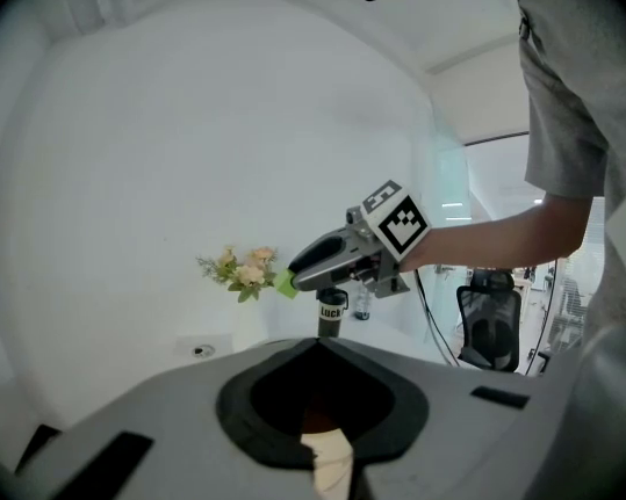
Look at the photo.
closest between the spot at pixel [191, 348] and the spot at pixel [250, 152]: the spot at pixel [191, 348]
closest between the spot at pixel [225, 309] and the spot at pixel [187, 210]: the spot at pixel [187, 210]
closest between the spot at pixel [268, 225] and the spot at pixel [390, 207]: the spot at pixel [390, 207]
